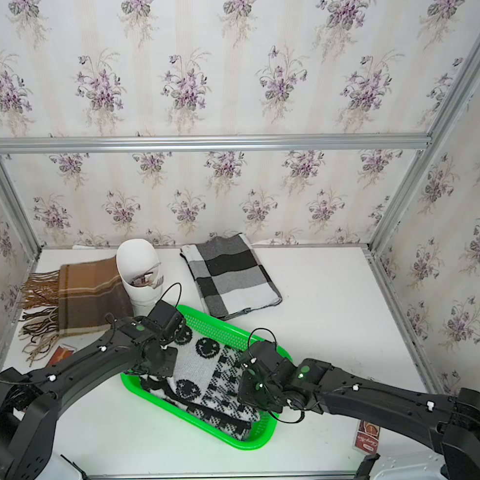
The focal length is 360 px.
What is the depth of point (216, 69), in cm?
86.0
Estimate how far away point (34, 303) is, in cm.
107.0
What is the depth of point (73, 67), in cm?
84.5
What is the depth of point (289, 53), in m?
0.839
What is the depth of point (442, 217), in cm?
96.7
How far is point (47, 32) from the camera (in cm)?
79.0
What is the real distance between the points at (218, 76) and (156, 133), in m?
0.216
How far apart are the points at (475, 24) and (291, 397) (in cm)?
90.8
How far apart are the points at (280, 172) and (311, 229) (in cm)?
27.0
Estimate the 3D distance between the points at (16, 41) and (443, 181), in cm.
111.0
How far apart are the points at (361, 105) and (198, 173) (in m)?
0.464
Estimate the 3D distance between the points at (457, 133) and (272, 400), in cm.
82.8
